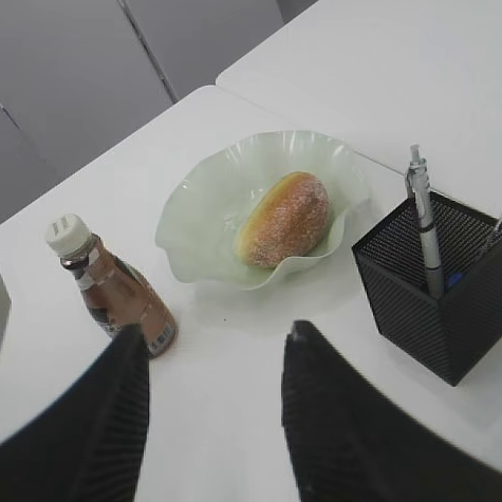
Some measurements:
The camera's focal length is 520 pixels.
### Is the silver pen at [424, 219] leftward or rightward of the gripper?
Right.

### How far past the fingertips, in the pointing direction, is the silver pen at [424, 219]?
233 millimeters.

